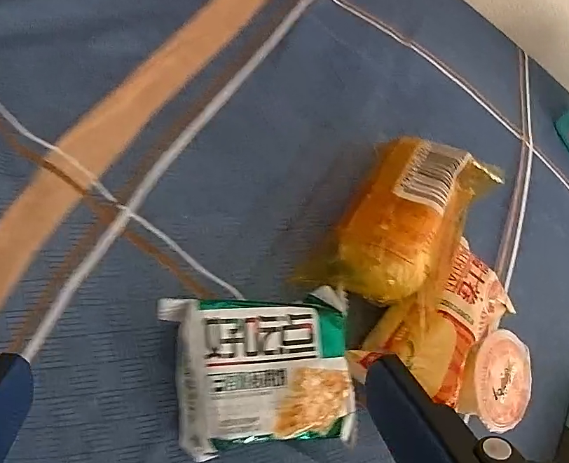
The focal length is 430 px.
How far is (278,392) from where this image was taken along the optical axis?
0.146 metres

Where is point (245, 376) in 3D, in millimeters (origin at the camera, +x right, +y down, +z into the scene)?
(-12, 50, 144)

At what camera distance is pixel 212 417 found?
0.446ft

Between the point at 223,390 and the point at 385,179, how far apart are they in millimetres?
109

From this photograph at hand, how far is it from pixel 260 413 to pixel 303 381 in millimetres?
19

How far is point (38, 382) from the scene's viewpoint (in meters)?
0.135

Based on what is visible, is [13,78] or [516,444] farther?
[516,444]

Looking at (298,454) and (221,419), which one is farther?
(298,454)

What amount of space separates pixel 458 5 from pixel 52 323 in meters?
0.432

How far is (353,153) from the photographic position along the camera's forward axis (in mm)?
228

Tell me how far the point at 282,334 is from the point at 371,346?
46mm

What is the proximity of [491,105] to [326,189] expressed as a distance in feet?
0.613

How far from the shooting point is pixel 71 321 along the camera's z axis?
0.147 m

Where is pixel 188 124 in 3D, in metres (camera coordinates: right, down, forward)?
(-0.045, -0.052, 0.199)

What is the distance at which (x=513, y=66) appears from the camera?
0.353m

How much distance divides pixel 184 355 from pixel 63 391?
50 mm

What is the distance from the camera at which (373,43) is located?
274 millimetres

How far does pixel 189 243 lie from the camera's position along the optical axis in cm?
17.7

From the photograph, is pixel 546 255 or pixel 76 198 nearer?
pixel 76 198

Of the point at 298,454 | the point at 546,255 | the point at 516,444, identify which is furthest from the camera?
the point at 546,255

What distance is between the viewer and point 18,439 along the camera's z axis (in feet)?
0.405

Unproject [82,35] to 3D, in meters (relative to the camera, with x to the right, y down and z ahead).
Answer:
(-0.104, -0.108, 0.196)

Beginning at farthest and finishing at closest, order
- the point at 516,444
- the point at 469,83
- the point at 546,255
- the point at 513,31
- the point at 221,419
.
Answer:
the point at 513,31 → the point at 469,83 → the point at 546,255 → the point at 516,444 → the point at 221,419
